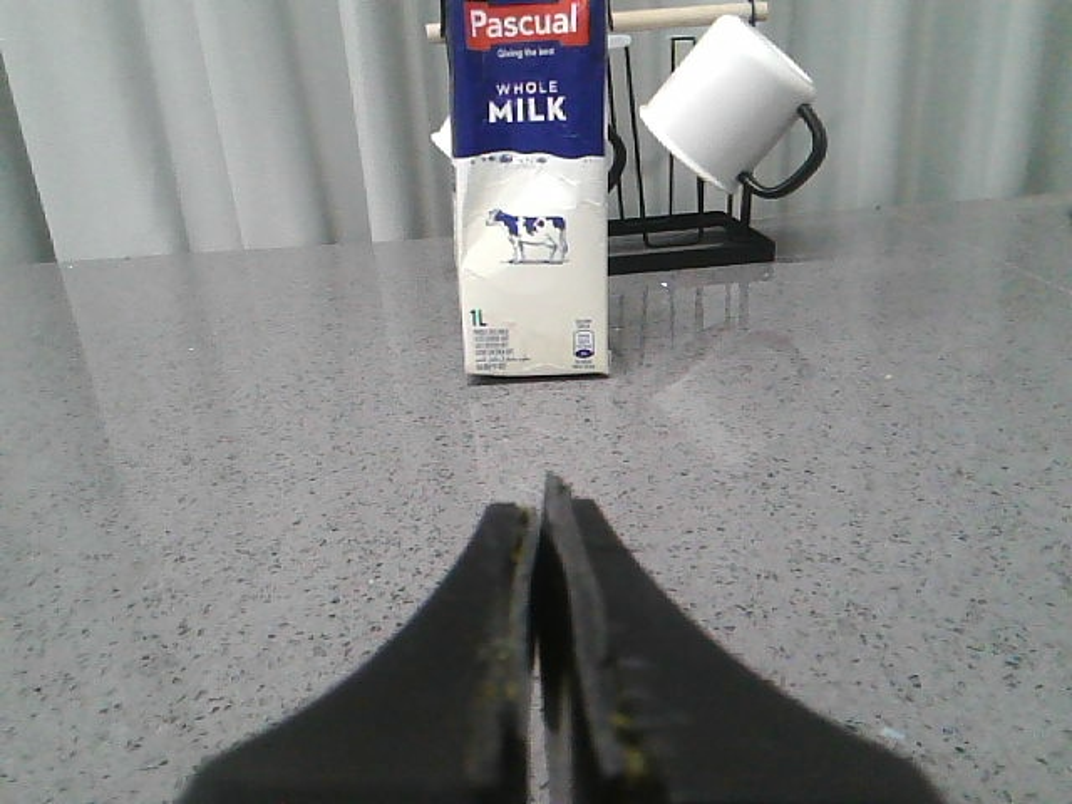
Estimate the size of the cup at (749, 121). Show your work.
True size ≈ 11.4 cm
Edge pixels: (682, 64), (811, 174)
Size in pixels = sqrt((811 - 682)^2 + (174 - 64)^2) = 170 px
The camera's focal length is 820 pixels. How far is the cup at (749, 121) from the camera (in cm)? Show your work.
Depth = focal length * true size / size in pixels = 820 * 11.4 / 170 = 55.0 cm
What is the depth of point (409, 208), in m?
0.755
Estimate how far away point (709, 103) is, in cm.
54.2
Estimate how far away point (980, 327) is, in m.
0.453
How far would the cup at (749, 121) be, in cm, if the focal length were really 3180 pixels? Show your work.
Depth = focal length * true size / size in pixels = 3180 * 11.4 / 170 = 213.2 cm
